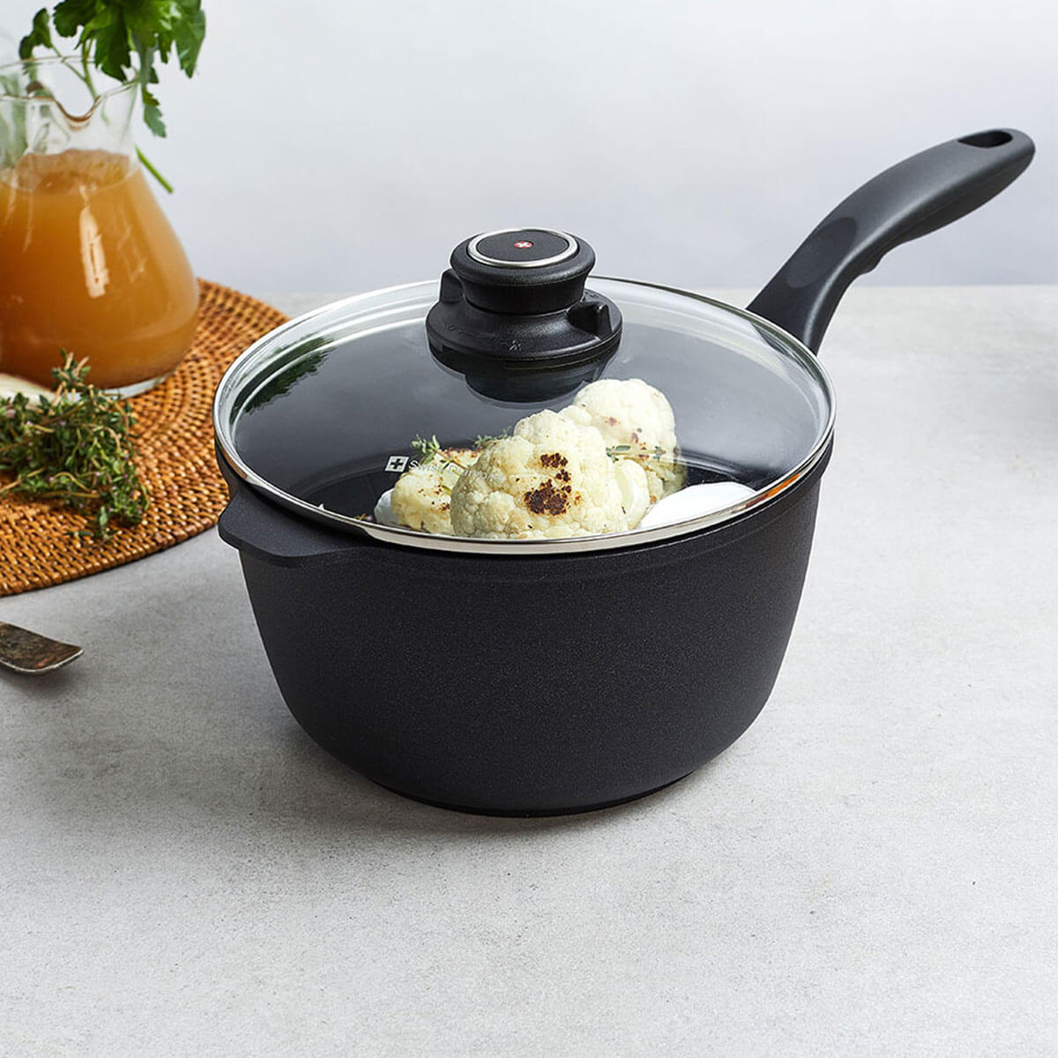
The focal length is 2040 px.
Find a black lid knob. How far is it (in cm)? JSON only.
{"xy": [522, 306], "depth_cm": 65.9}
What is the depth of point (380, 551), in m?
0.600
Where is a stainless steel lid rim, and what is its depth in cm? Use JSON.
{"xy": [398, 301], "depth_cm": 73.4}
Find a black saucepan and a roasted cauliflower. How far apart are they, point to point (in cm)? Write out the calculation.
Black saucepan: pixel (582, 605), depth ≈ 60.1 cm
Roasted cauliflower: pixel (540, 483), depth ≈ 61.6 cm
Gap across the image ≈ 3.8 cm
Depth gap = 61.6 - 60.1 = 1.5 cm
Total distance = sqrt(gap across the image^2 + depth gap^2) = sqrt(3.8^2 + 1.5^2) = 4.1 cm
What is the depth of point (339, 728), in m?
0.662
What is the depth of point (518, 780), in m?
0.644
